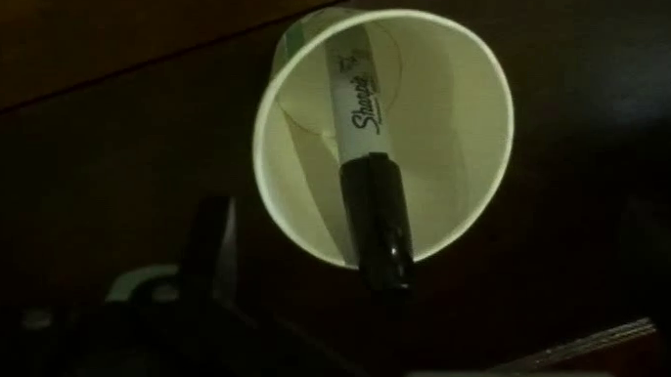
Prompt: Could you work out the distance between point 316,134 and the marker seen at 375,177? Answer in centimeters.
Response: about 9.1 cm

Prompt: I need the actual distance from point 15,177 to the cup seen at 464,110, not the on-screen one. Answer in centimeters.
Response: about 21.1 cm

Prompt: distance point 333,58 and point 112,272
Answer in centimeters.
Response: about 16.1 cm

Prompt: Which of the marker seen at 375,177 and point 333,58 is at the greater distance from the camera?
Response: point 333,58

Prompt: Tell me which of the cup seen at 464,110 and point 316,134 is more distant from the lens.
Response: point 316,134

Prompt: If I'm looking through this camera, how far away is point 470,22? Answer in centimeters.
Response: about 33.8 cm

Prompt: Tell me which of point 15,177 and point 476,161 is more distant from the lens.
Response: point 15,177

